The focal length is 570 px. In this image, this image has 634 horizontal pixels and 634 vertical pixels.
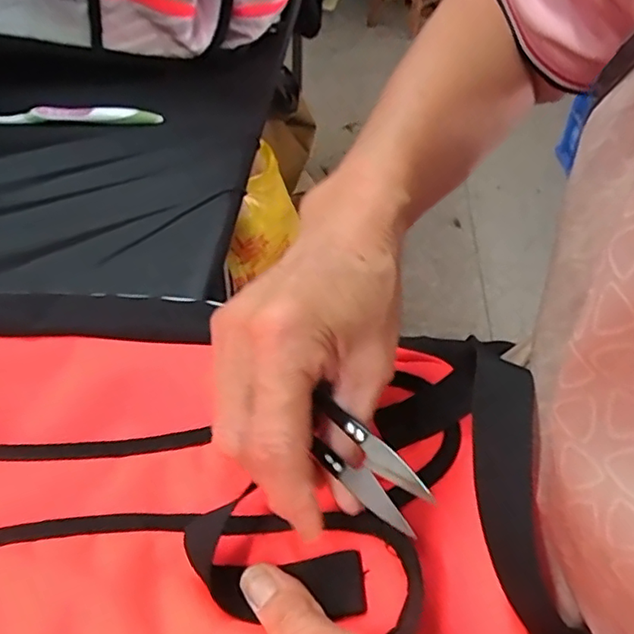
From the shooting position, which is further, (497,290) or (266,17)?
(497,290)

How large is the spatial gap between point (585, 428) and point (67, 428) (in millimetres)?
247

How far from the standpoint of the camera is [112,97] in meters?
0.543

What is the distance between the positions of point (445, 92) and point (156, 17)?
0.363 m

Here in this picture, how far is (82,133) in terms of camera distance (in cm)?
52.2

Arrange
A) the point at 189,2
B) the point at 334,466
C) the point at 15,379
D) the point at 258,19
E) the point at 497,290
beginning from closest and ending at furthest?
1. the point at 334,466
2. the point at 15,379
3. the point at 189,2
4. the point at 258,19
5. the point at 497,290

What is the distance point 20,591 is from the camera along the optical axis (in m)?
0.211

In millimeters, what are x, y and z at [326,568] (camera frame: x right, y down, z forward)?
(4, 109, 242)

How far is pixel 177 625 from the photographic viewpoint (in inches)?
8.61

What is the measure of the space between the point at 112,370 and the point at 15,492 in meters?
0.082

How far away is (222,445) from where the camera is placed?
0.213 m

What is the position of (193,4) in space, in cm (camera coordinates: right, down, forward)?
(-11.8, -29.5, 55.0)

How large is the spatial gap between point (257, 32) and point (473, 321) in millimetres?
1008

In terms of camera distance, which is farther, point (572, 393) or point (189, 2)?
point (189, 2)

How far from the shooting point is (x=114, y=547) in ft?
0.778

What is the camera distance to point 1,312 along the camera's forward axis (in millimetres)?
319

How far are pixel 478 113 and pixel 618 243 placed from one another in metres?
0.182

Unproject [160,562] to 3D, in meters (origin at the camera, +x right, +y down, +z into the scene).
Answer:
(-0.066, 0.104, 0.235)

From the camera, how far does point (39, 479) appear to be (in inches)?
10.07

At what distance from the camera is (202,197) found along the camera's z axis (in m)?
0.450

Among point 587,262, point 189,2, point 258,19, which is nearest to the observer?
point 587,262

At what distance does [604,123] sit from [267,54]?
539 millimetres
